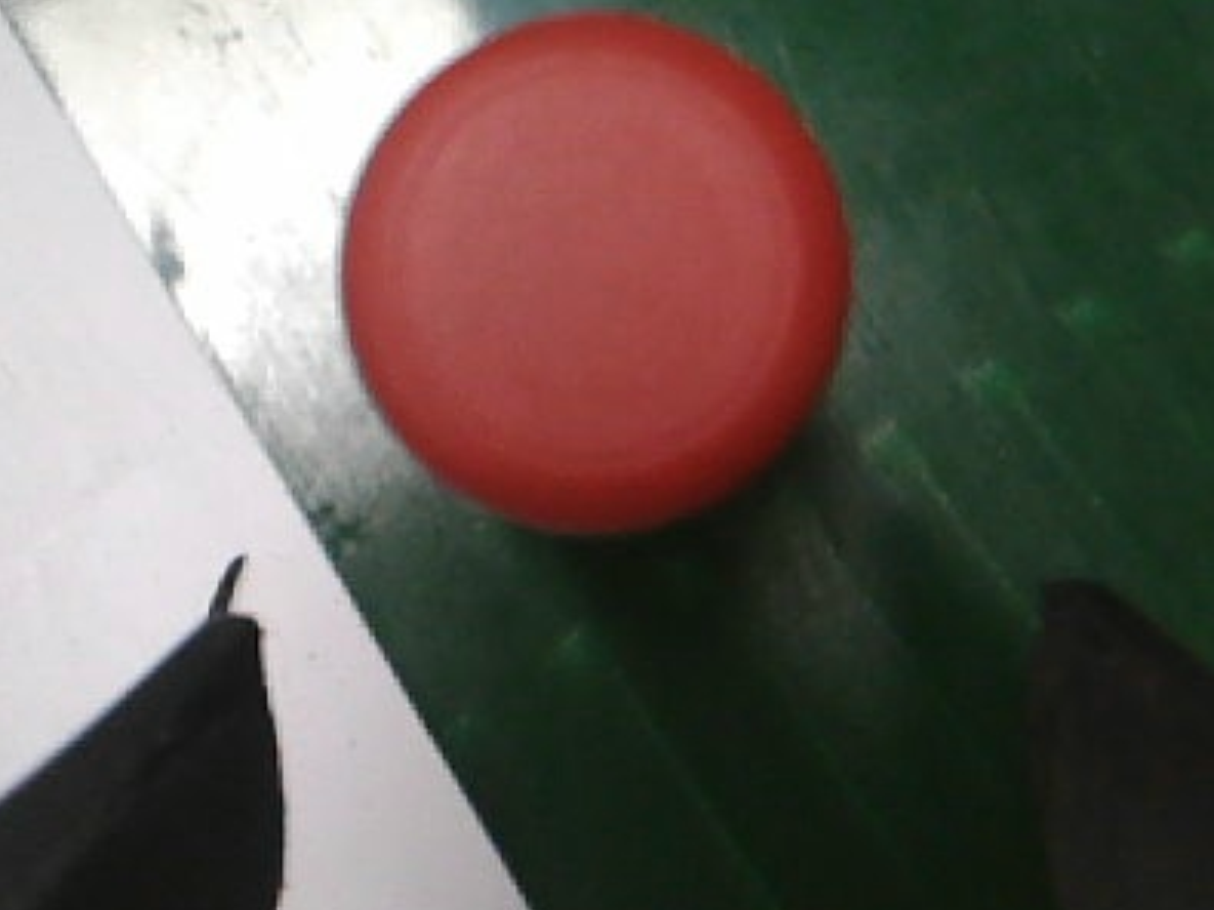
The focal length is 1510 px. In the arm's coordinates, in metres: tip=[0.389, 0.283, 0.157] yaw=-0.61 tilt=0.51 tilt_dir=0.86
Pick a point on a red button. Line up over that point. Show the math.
Red button: at (600, 241)
Going straight down, the gripper lands at: (647, 657)
Gap right in the image ≈ -0.006 m
Gap up in the image ≈ 0.033 m
Image right, in the arm's axes = (cos(yaw), sin(yaw)) = (cos(-0.61), sin(-0.61)) = (0.820, -0.573)
Image up, in the arm's axes = (-sin(yaw), cos(yaw)) = (0.573, 0.820)
Move = gap right * image right + gap up * image up = -0.006 * (0.820, -0.573) + 0.033 * (0.573, 0.820) = (0.014, 0.030) m
New position = tip + move = (0.389, 0.283) + (0.014, 0.030) = (0.403, 0.313) m
Distance to move = sqrt(0.014^2 + 0.030^2) = 0.033 m
Lined up to begin with (within 0.02 m)? 0.033 >= 0.02, so no
